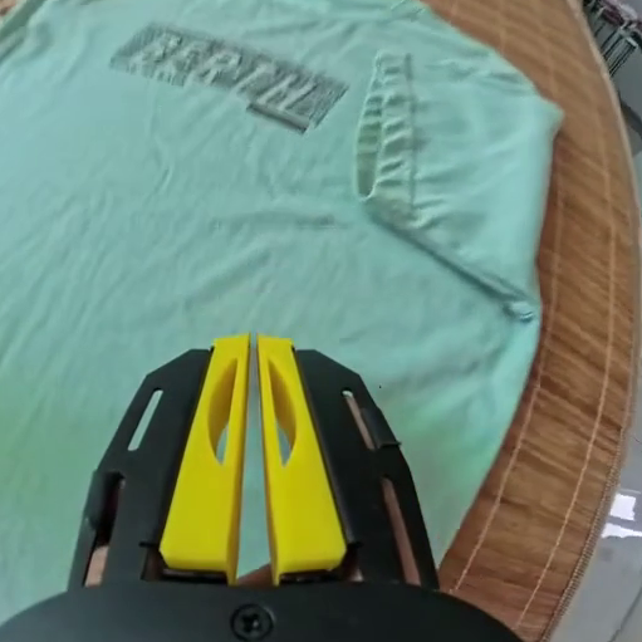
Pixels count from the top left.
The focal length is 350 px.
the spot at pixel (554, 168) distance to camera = 26.6 cm
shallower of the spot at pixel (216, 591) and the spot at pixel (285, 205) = the spot at pixel (216, 591)
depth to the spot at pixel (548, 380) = 20.4 cm
